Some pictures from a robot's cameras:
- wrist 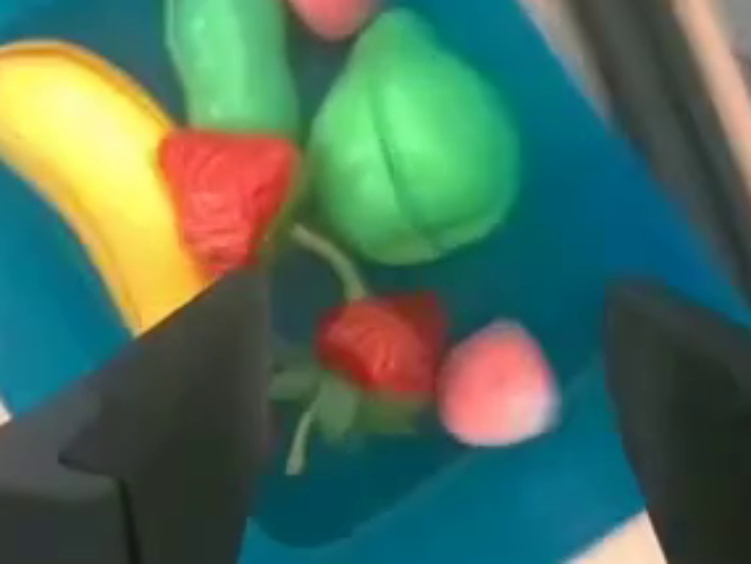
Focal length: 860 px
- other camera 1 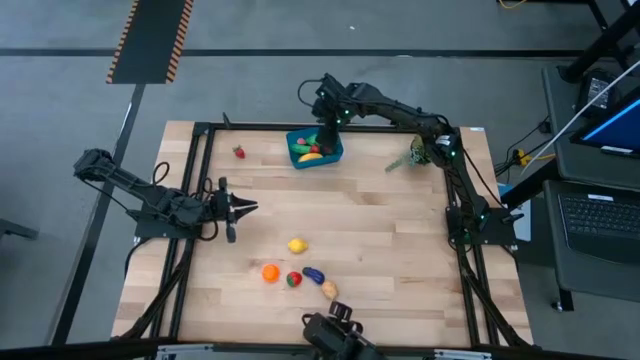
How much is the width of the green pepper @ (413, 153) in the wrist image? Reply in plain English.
About 4.7 cm, judging by the image.
